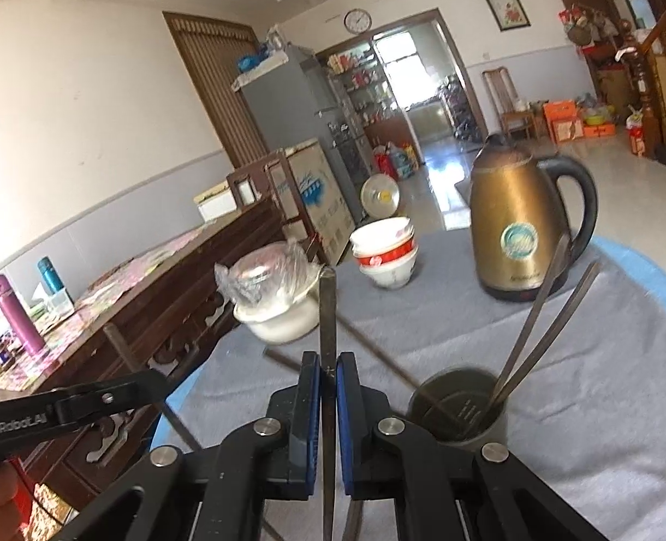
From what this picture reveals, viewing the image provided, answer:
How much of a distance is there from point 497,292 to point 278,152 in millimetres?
1411

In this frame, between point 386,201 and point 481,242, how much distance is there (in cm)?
223.6

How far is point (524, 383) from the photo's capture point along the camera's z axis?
31.5 cm

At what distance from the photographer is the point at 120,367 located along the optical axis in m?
0.50

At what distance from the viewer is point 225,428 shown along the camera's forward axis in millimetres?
442

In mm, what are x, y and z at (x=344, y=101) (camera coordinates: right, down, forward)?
(149, -1997, 3618)

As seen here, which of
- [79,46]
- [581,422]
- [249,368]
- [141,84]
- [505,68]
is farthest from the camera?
[505,68]

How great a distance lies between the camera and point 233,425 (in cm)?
44.3

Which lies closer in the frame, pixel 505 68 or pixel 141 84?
pixel 141 84

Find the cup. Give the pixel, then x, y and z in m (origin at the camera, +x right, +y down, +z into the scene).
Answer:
(461,406), at (0.112, 0.118, 0.260)

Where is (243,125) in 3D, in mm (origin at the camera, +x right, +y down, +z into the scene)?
(-787, -1285, 2703)

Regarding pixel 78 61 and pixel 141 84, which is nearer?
pixel 78 61

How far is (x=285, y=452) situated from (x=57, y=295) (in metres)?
1.09

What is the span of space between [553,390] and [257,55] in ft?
10.59

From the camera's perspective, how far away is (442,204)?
276.3 centimetres

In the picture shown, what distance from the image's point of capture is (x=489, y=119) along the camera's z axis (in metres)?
3.73

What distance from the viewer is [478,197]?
421 mm

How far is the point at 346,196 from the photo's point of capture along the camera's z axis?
287.5 centimetres
